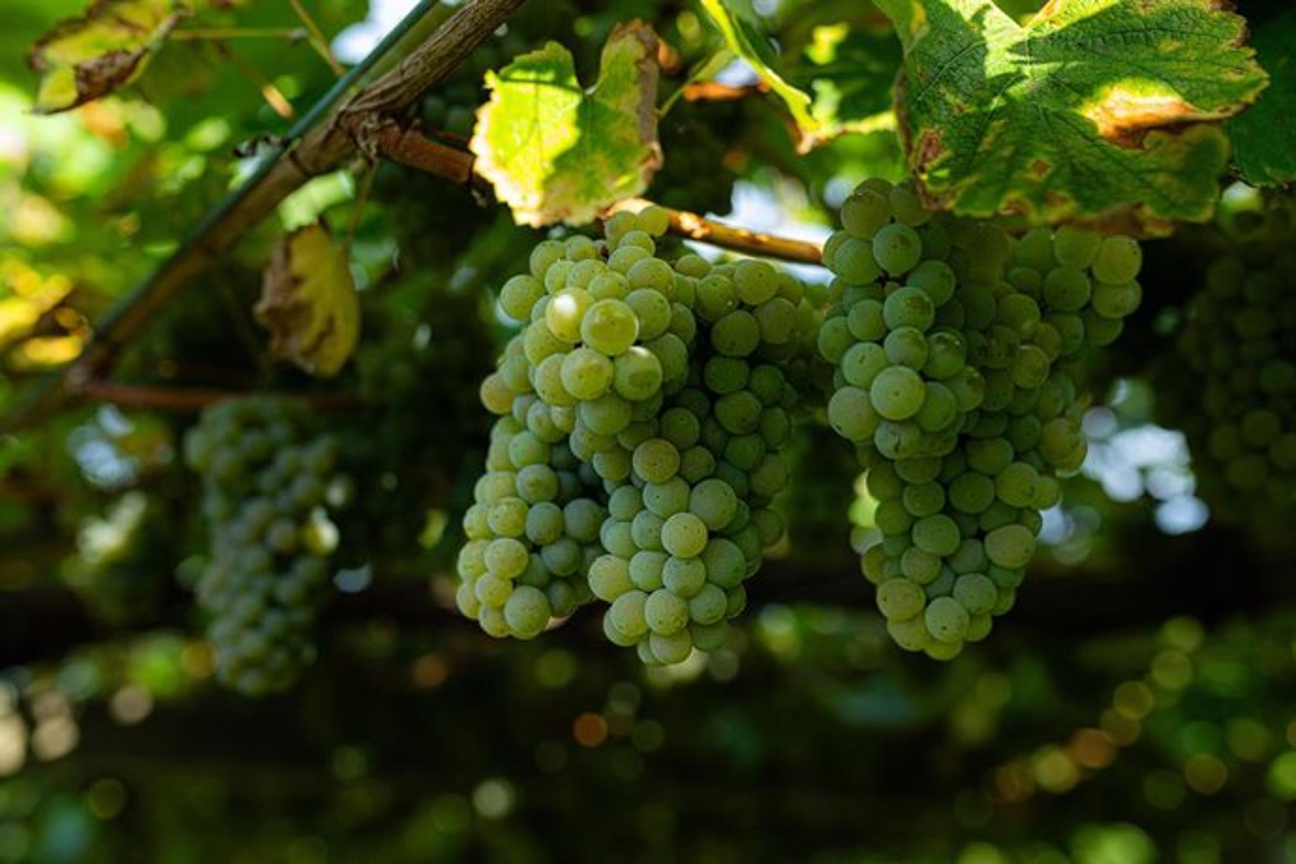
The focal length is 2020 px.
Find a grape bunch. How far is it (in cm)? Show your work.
Pixel: (962, 395)
Edge pixels: (943, 658), (973, 222)
Span in the image = sqrt((973 - 943)^2 + (658 - 222)^2) = 437 px
Actual span ≈ 14.3 cm
Depth = focal length * actual span / span in the image = 2020 * 14.3 / 437 = 66.1 cm
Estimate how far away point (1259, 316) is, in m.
0.87
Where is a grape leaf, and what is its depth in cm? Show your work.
Pixel: (571, 130)
Edge pixels: (496, 194), (656, 49)
Span in the image = sqrt((656 - 496)^2 + (194 - 49)^2) = 216 px
Actual span ≈ 7.6 cm
Depth = focal length * actual span / span in the image = 2020 * 7.6 / 216 = 71.1 cm
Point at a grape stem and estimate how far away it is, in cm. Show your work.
Pixel: (680, 220)
Edge pixels: (372, 138), (819, 258)
Span in the image = sqrt((819 - 372)^2 + (258 - 138)^2) = 463 px
Actual span ≈ 17.0 cm
Depth = focal length * actual span / span in the image = 2020 * 17.0 / 463 = 74.2 cm
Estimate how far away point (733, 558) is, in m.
0.65
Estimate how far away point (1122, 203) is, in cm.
59.6
